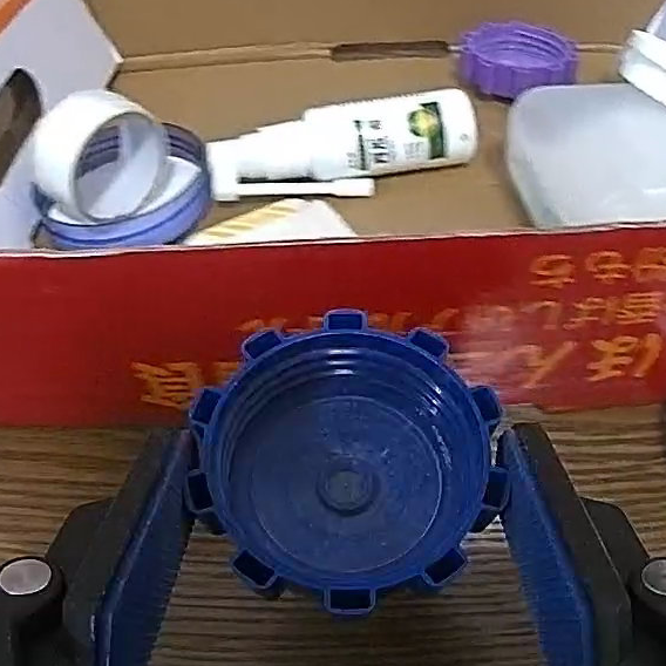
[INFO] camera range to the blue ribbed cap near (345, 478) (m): 0.12
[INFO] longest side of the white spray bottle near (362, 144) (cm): 10
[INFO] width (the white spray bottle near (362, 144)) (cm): 3
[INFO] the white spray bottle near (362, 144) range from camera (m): 0.25
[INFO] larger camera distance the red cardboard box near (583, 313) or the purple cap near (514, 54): purple cap
